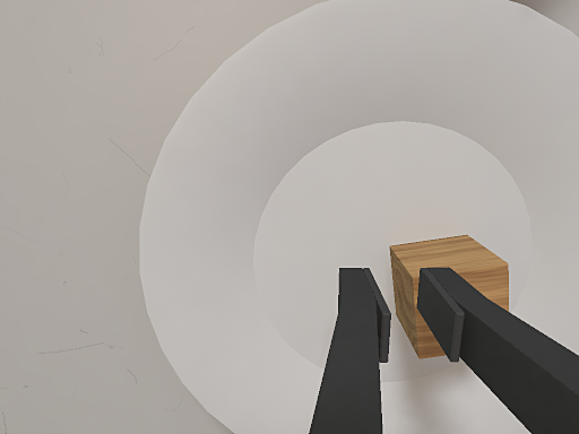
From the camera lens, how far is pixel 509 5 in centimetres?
13.3

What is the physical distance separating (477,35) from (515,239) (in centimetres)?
8.3

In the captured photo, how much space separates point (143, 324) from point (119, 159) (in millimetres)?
75

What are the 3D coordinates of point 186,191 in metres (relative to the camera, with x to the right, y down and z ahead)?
(-0.040, -0.010, 0.152)

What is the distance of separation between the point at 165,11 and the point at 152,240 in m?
0.086

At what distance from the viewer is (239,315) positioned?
0.171 meters

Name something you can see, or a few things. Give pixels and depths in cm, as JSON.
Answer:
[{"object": "block", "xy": [455, 258], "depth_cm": 14.4}, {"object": "plate", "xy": [353, 182], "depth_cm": 16.0}]

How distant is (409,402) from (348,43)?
6.17 inches

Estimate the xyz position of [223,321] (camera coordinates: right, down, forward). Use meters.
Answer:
(-0.028, 0.045, 0.169)

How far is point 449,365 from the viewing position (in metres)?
0.181

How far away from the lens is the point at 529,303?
0.171 meters

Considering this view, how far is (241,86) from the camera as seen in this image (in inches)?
5.55

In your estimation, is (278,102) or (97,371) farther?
(97,371)

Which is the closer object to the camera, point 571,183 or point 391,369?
point 571,183

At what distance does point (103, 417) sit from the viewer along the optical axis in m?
0.194

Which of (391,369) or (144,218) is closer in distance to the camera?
(144,218)

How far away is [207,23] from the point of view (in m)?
0.148

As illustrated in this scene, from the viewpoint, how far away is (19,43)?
15.0 centimetres
